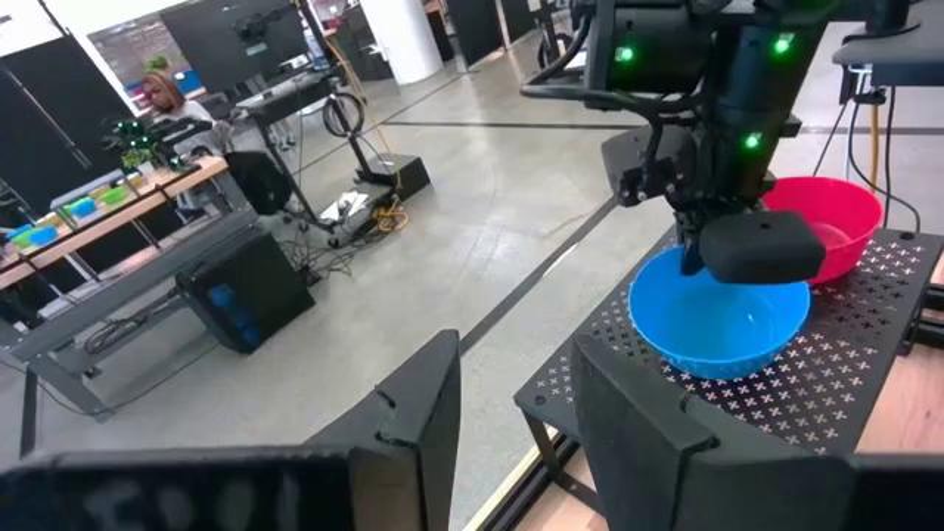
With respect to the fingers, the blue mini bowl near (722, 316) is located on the right.
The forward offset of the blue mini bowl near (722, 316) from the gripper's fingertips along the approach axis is 26.3 cm.
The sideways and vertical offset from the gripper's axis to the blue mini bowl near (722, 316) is 19.4 cm right and 11.6 cm down.
